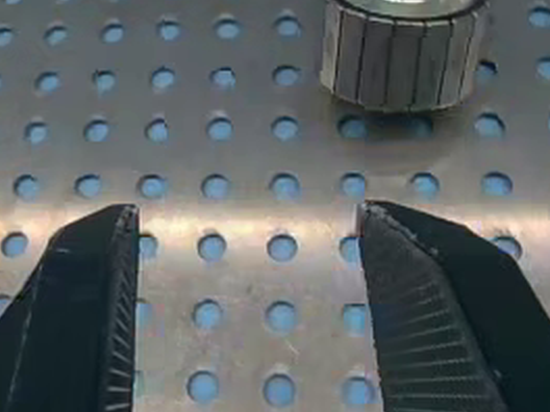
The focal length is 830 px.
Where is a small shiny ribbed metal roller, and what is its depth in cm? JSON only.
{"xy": [407, 17], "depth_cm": 18.3}
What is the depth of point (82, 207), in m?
0.208
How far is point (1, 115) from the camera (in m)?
0.228
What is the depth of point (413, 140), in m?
0.203
